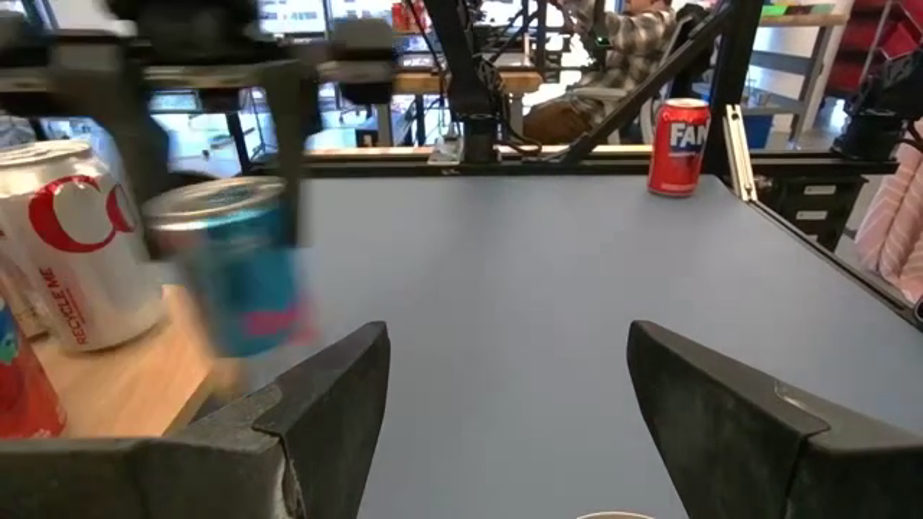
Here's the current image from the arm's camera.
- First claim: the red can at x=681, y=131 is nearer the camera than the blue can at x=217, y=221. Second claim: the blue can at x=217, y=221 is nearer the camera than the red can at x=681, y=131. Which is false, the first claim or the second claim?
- the first claim
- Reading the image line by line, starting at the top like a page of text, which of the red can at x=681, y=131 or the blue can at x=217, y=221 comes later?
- the blue can
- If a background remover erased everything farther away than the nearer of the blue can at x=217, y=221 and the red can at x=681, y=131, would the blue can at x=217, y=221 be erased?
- no
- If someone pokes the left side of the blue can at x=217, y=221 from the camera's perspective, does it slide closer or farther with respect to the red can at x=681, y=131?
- closer
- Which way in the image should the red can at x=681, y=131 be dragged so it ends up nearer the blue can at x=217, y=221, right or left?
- left
